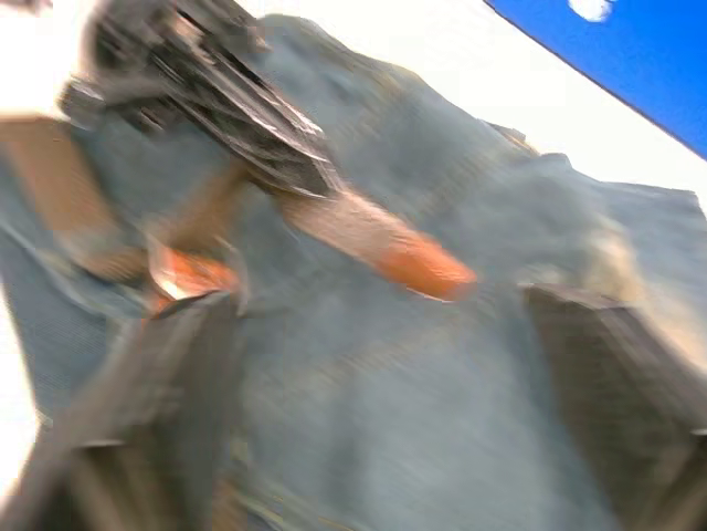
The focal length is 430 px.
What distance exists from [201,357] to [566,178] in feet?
0.81

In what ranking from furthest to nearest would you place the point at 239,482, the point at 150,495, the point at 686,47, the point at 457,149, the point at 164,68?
the point at 686,47 > the point at 457,149 > the point at 239,482 > the point at 164,68 > the point at 150,495

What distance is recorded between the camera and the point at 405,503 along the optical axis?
0.625ft

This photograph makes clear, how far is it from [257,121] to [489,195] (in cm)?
16.0

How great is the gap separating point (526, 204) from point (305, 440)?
7.04 inches

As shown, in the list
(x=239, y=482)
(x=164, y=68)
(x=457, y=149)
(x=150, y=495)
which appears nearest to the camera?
(x=150, y=495)

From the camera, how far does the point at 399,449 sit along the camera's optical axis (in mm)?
202

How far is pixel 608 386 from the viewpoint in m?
0.07

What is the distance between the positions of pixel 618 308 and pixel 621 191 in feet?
0.98

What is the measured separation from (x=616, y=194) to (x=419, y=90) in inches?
6.64

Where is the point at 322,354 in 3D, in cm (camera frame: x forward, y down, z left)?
(22.0, 4.7, 1.6)

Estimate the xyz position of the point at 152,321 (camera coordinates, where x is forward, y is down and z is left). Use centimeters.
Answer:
(7.7, 1.1, 3.6)

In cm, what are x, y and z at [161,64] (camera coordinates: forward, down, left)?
(14.2, -6.5, 6.3)

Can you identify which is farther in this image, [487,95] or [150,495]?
[487,95]

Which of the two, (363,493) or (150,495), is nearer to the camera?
(150,495)

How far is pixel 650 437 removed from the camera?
0.207ft

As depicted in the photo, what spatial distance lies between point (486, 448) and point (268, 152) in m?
0.17

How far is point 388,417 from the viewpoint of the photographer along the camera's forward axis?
0.21 meters

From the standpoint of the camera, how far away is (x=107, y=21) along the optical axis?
0.448 feet

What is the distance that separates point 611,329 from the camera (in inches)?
2.82

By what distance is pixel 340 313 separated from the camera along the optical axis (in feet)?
0.76

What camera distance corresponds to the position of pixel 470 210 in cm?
25.9

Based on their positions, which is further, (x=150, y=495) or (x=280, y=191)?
(x=280, y=191)
